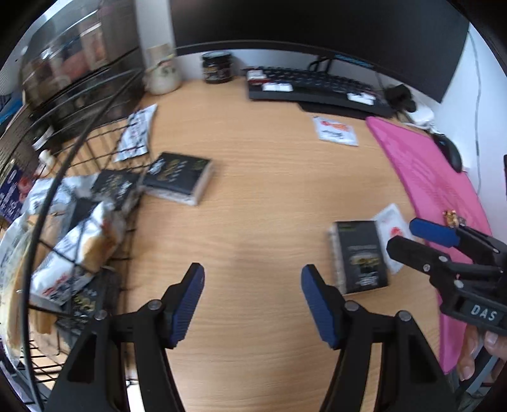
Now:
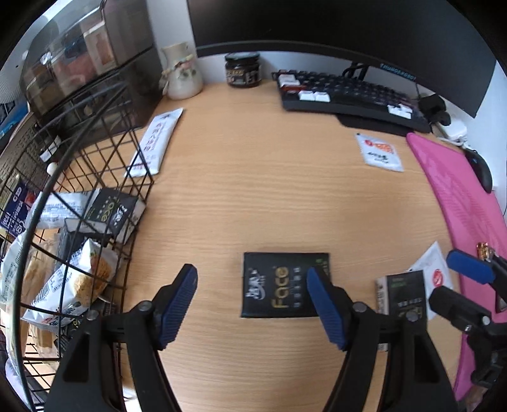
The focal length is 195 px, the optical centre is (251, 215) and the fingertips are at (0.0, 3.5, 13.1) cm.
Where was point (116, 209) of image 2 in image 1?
[120, 184]
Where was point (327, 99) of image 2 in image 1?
[289, 89]
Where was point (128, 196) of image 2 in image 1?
[130, 173]
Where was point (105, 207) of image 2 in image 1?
[108, 184]
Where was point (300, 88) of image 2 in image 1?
[266, 81]
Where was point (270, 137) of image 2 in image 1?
[236, 122]
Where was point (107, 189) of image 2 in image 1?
[107, 171]
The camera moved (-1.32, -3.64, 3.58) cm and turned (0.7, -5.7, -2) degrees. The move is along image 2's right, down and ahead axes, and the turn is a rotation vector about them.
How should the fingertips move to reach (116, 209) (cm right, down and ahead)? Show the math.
Same point in image 1: (120, 184)
Lens distortion: too large to triangulate
Depth by eye ≈ 15.4 cm
Right of the camera ≈ -12.9 cm
Down from the camera ≈ -0.6 cm
Offset = (right, down, depth) - fingertips = (-12.9, -0.6, 15.4) - (0.0, 3.5, 13.1) = (-12.9, -4.1, 2.3) cm
Would the fingertips close on that exact spot? no
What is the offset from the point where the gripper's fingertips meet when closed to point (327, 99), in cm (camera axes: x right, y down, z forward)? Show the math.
Same point in image 1: (289, 89)
Lens distortion: too large to triangulate
Depth by eye ≈ 23.9 cm
Right of the camera ≈ 11.4 cm
Down from the camera ≈ -17.5 cm
Offset = (right, down, depth) - fingertips = (11.4, -17.5, 23.9) - (0.0, 3.5, 13.1) = (11.4, -21.0, 10.8) cm
Would the fingertips close on that exact spot? no
